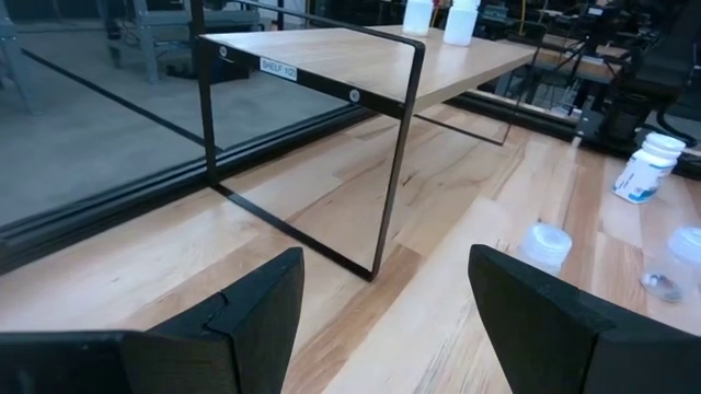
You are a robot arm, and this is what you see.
**the point at <240, 302> further than 1 inch from cam
Return a boolean.**
true

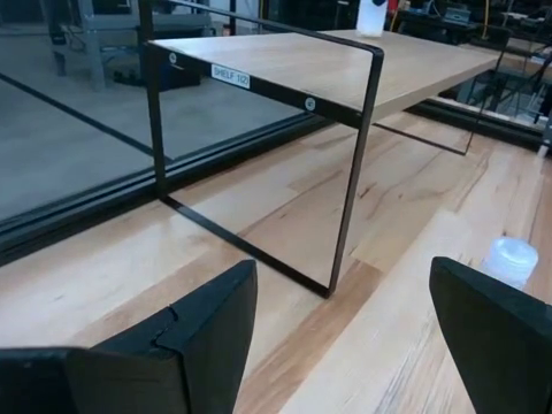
**the point at <71, 73> further than 81 inches from cam
Return a boolean.**
true

